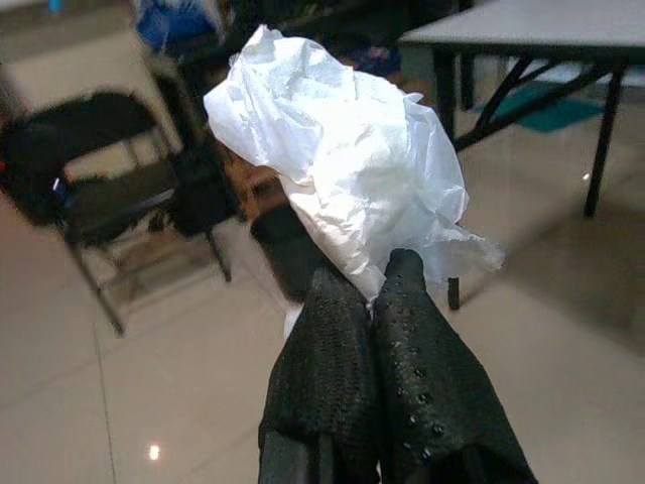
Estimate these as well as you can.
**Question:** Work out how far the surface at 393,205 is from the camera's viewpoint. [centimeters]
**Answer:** 9.1 cm, roughly.

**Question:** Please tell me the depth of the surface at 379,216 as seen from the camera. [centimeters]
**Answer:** The surface at 379,216 sits about 8.8 cm away.

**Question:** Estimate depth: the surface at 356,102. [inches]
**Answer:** It's 3.9 in away.

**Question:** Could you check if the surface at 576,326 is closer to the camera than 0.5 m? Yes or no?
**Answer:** no

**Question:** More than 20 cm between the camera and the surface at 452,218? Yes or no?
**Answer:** no

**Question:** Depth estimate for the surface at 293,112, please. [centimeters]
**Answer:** Roughly 9.6 cm from the viewpoint.

